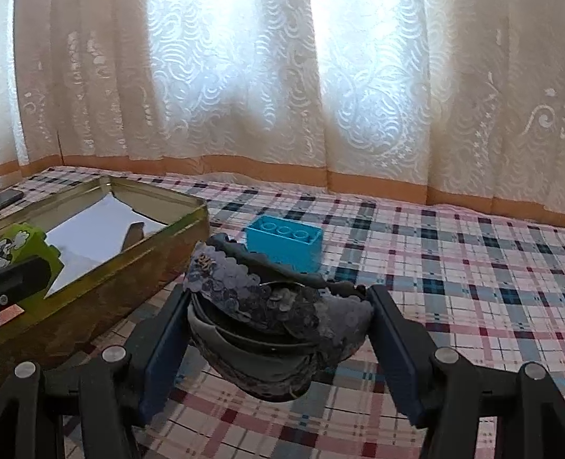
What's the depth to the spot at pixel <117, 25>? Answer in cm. 41.0 centimetres.
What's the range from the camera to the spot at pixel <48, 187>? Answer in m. 0.497 metres.
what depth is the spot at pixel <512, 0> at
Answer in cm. 24.9 centimetres.
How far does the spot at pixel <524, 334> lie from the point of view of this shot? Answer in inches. 8.1 inches.
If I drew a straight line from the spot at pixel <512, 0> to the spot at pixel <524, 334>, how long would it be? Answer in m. 0.382 metres.
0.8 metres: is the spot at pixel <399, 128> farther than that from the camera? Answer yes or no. No.
